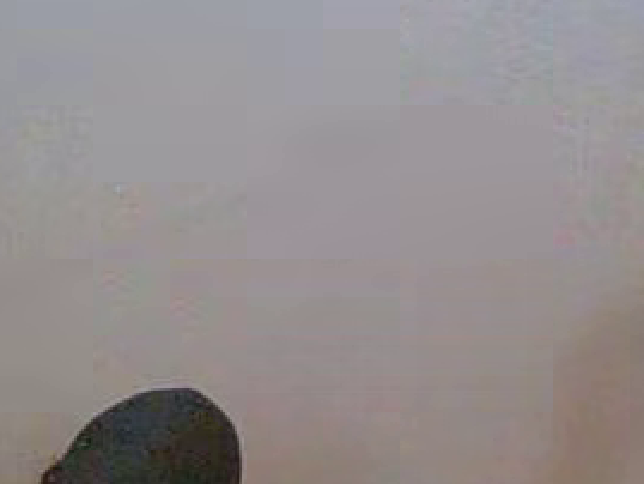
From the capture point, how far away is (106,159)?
0.28 meters

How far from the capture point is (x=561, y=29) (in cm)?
35.1

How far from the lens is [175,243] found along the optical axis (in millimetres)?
307

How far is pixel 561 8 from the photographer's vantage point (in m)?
0.35
